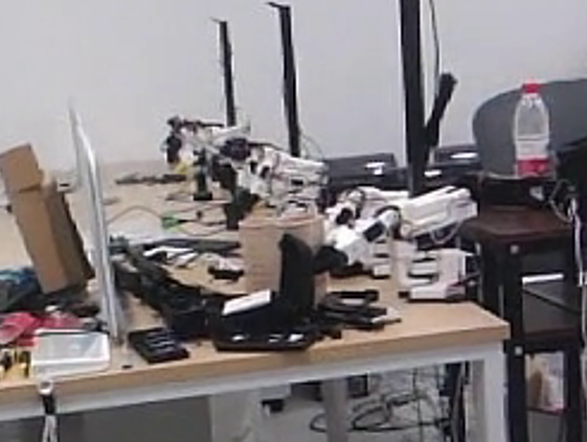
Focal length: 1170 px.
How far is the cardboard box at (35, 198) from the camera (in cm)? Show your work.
Physical span: about 27.9 cm
Edge pixels: (16, 147), (69, 287)
Apparent span = sqrt((69 - 16)^2 + (287 - 147)^2) = 150 px
Depth = focal length * physical span / apparent span = 1170 * 27.9 / 150 = 217.6 cm
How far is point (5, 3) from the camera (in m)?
4.323
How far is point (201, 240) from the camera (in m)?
2.647
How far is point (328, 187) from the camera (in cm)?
293.4
